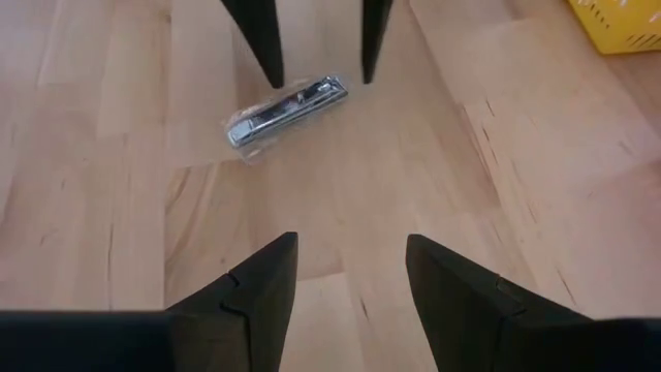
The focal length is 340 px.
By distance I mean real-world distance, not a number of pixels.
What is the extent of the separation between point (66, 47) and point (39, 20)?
0.04m

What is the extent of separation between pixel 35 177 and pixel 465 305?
0.24 meters

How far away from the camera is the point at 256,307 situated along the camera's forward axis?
0.209 feet

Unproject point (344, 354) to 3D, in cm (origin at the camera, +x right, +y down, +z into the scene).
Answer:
(0.8, 7.7, 15.4)

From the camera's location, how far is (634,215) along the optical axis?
180 millimetres

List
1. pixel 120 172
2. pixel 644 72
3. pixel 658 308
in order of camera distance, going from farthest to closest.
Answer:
pixel 644 72, pixel 120 172, pixel 658 308

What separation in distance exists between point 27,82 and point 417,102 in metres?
0.27

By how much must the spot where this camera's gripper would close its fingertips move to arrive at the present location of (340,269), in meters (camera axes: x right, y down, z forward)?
(-0.004, 0.022, 0.062)

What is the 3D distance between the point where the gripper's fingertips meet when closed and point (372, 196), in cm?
8.1

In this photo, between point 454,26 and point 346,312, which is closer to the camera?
point 346,312

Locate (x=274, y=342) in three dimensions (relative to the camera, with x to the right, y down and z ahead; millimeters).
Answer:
(-12, 36, 78)

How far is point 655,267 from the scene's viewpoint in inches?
6.59

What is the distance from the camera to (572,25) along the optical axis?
24.3cm

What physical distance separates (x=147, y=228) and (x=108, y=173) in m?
0.05

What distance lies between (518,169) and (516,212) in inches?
1.07

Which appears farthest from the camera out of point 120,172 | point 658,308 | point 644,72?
point 644,72

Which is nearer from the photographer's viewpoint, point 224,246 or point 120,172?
point 224,246

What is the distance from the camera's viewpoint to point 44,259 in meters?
0.18

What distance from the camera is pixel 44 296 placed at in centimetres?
16.9

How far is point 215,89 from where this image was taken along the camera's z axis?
0.23 meters

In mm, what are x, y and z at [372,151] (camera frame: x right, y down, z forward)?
(27, -22, 201)

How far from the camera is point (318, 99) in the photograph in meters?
0.21

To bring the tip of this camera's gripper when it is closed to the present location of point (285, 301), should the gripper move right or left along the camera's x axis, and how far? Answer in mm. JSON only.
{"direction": "left", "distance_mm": 21}

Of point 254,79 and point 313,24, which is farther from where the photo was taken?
point 313,24

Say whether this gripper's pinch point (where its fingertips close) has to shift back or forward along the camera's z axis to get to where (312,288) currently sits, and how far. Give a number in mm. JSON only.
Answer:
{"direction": "forward", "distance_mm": 58}

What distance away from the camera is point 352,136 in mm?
206

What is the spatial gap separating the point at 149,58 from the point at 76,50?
0.190 ft
